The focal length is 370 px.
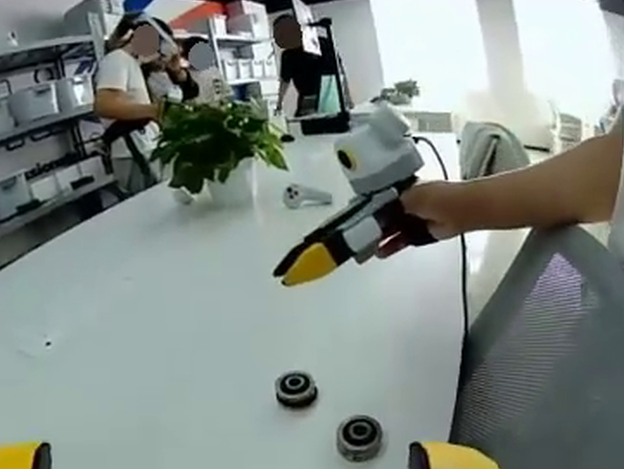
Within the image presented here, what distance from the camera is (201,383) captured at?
382 millimetres

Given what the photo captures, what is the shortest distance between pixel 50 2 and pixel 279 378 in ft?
11.51

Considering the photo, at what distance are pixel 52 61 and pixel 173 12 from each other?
6.003ft

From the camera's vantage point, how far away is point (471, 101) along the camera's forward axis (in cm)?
488.8

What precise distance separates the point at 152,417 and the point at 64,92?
2.39 metres

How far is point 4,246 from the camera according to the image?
1868 mm

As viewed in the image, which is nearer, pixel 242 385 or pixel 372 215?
pixel 372 215

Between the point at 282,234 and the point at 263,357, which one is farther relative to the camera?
the point at 282,234

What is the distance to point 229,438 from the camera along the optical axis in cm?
30.7

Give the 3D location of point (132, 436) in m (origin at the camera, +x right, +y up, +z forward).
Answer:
(-0.182, -0.210, 0.304)

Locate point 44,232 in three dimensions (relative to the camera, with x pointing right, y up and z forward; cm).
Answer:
(-197.9, 7.3, 220.1)

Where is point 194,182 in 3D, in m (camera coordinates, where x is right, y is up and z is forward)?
(-0.308, 0.144, 0.934)

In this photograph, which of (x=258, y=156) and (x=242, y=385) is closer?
(x=242, y=385)

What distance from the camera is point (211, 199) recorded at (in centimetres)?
110.0

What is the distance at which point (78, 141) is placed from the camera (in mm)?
2504

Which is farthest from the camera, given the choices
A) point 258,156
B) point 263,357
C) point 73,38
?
point 73,38

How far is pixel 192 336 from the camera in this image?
0.47 m

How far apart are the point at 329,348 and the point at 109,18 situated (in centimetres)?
294.2

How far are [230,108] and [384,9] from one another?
5225mm

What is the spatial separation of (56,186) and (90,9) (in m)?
1.43

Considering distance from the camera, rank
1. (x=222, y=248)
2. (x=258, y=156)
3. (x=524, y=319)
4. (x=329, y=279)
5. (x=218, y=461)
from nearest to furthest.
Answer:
(x=218, y=461)
(x=524, y=319)
(x=329, y=279)
(x=222, y=248)
(x=258, y=156)

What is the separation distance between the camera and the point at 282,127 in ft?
7.09

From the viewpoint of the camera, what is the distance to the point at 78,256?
80.4cm
